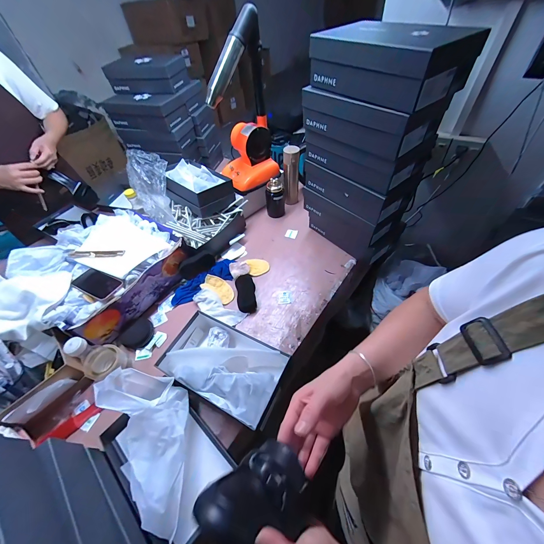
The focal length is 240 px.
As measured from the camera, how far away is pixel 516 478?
17.3 centimetres

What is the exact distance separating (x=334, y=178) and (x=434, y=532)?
728 millimetres

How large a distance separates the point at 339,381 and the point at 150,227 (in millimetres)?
777

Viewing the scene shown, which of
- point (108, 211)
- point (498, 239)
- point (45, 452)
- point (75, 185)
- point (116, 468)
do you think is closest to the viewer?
point (45, 452)

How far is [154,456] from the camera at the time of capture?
505 millimetres

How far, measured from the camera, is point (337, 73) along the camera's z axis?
0.55 meters

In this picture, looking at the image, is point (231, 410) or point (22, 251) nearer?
point (231, 410)

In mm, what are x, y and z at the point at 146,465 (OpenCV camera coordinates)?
(-253, 391, 492)

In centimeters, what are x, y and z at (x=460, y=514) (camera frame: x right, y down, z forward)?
(15.8, 20.3, 20.4)

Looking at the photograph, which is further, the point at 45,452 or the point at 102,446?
the point at 102,446

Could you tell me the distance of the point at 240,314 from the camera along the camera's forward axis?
769 millimetres

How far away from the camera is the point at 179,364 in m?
0.63

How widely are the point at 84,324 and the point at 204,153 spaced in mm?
960

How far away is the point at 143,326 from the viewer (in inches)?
30.30

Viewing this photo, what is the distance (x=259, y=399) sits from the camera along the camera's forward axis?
22.46 inches

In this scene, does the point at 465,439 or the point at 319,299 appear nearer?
the point at 465,439

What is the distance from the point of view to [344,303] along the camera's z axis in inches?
39.17

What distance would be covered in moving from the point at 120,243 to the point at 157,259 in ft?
0.49

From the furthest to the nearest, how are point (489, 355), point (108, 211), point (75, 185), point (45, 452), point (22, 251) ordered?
point (108, 211) > point (75, 185) > point (22, 251) > point (45, 452) > point (489, 355)

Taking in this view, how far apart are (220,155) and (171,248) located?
0.80 m

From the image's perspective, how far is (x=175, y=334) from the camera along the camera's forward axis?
74.3 cm

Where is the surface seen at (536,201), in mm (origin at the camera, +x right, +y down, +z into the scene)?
(784, -208, 722)

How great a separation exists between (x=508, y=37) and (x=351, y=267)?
0.69m
